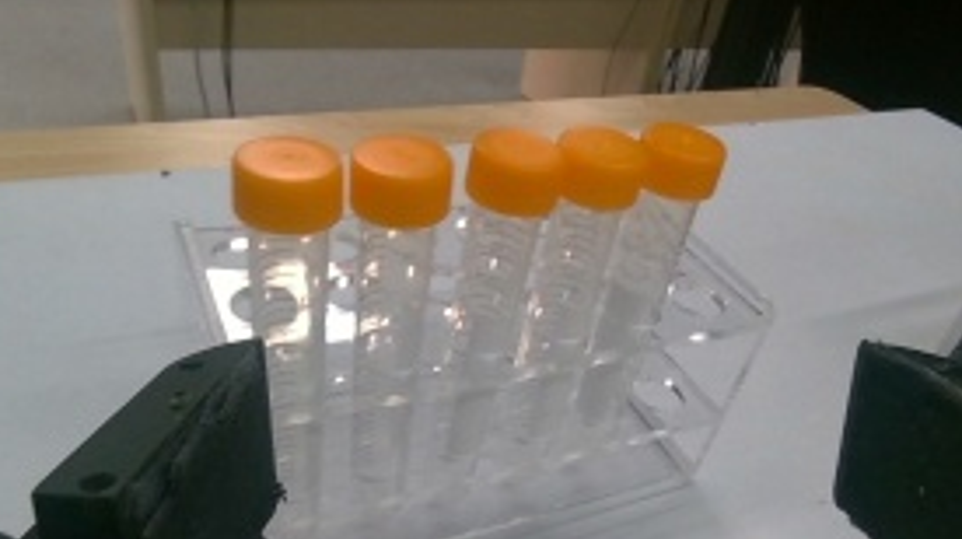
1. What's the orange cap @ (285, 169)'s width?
0.8in
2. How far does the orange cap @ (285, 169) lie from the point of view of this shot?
5.5in
